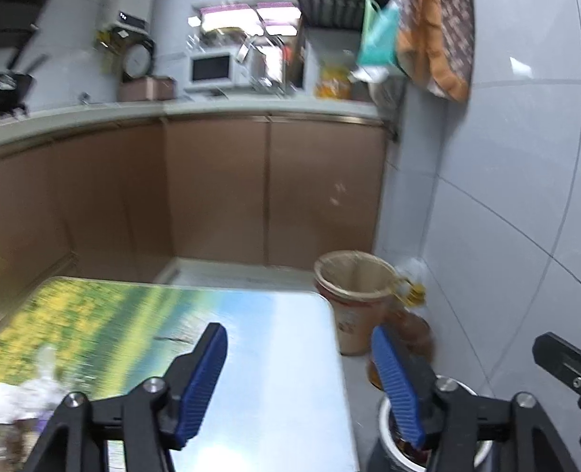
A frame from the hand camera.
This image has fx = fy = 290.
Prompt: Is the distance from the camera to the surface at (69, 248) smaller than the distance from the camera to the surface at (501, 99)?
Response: No.

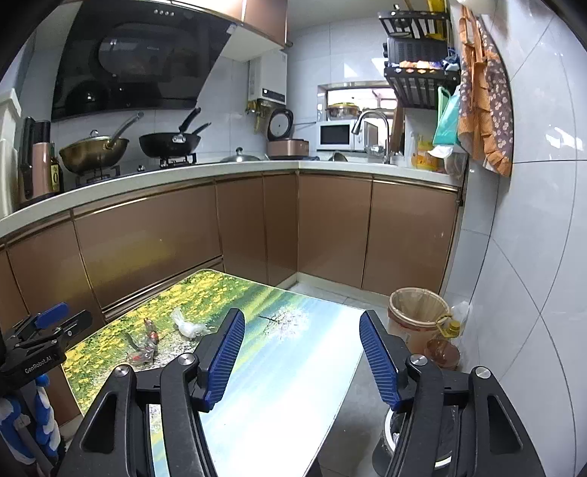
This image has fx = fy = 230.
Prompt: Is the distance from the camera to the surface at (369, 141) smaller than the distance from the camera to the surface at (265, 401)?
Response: No.

